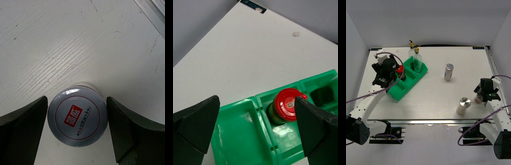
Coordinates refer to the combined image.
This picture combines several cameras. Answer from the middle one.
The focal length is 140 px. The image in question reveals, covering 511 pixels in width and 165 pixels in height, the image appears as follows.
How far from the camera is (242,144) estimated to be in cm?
34.8

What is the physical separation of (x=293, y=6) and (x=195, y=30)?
36.4cm

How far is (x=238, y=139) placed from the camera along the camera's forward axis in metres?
0.353

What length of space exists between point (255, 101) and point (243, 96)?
9.1 centimetres

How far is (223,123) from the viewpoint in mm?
366

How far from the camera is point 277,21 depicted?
0.526 metres

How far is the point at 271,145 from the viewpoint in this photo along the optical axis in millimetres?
284

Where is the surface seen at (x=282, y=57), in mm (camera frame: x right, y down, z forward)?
(95, -87, 464)

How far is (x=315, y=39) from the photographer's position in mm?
506

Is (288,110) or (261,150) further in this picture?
(261,150)

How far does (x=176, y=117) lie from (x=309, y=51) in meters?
0.486

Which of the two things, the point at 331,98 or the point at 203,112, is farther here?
the point at 331,98

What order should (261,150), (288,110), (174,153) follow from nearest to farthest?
(174,153) < (288,110) < (261,150)

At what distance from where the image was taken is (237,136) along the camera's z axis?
35.6cm

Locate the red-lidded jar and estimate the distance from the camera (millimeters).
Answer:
(289, 104), 258 millimeters

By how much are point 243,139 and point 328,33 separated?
0.496 meters

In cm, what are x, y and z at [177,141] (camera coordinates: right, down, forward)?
(-4.5, 3.4, 7.8)

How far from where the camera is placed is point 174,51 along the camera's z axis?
17.16 inches
